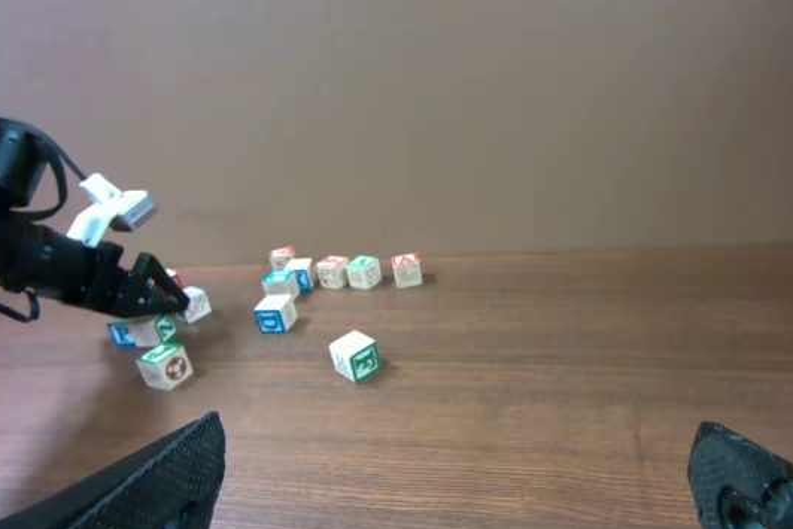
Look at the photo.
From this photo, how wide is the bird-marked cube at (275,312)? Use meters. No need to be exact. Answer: Maybe 0.04 meters.
